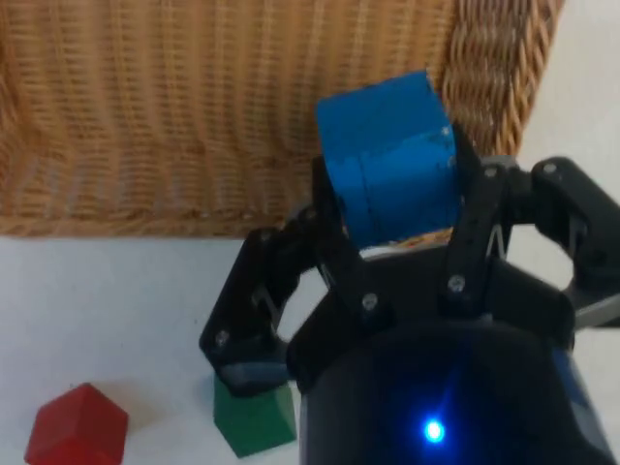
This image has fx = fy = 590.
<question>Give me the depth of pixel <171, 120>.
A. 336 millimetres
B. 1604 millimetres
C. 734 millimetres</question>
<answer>A</answer>
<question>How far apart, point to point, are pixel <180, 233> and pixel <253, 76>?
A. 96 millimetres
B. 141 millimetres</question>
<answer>A</answer>
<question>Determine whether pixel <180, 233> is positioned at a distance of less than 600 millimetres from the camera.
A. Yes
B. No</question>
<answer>A</answer>
